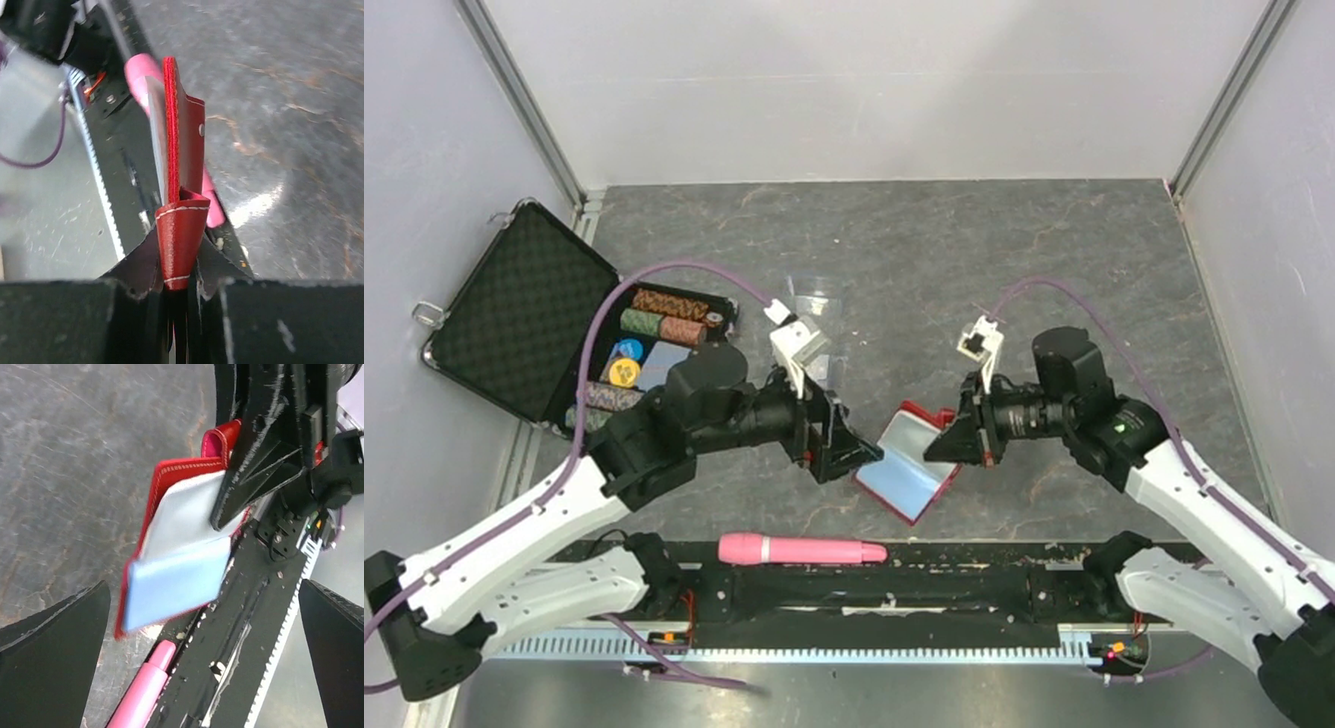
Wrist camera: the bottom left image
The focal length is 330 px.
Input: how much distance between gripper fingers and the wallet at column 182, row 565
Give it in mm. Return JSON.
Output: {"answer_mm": 90}
